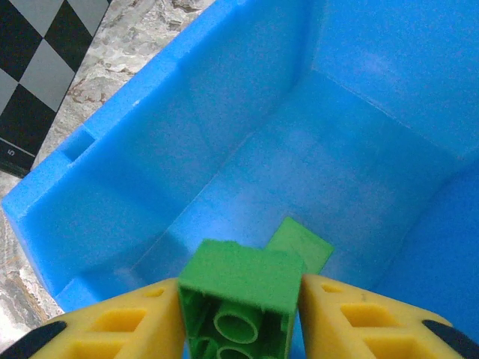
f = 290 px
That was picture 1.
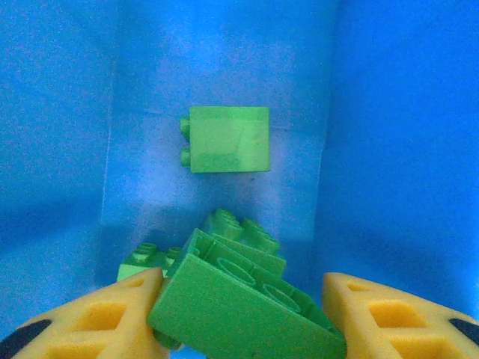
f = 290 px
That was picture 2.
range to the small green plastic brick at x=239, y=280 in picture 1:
76 millimetres
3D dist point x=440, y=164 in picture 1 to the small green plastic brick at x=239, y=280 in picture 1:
192 millimetres
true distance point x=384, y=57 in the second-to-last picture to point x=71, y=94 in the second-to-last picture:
244 millimetres
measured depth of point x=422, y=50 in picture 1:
168 millimetres
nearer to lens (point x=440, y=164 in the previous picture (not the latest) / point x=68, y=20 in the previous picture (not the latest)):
point x=440, y=164 in the previous picture (not the latest)
